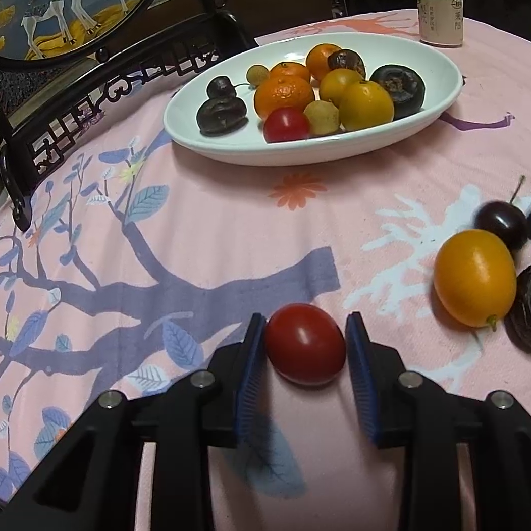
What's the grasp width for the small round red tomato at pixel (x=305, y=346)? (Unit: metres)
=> 0.027 m
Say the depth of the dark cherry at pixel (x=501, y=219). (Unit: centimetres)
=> 12.3 cm
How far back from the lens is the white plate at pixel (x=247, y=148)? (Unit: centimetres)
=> 16.1 cm
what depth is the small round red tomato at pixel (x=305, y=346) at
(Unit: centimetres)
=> 10.2 cm
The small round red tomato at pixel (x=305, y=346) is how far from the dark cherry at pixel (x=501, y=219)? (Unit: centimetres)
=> 10.5 cm
